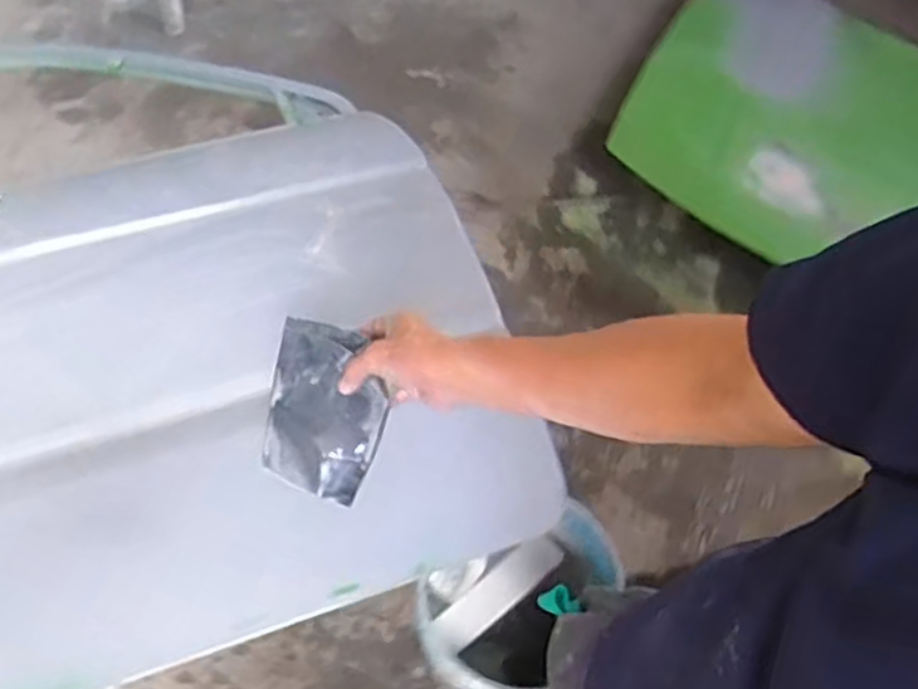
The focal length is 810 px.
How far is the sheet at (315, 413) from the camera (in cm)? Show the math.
Opposite edges: (348, 329), (311, 494)
Real size ≈ 15.5 cm
Size in the image = √((348 - 311)² + (494 - 329)²) = 169 px
Distance = focal length · real size / size in the image = 810 · 15.5 / 169 = 74.3 cm
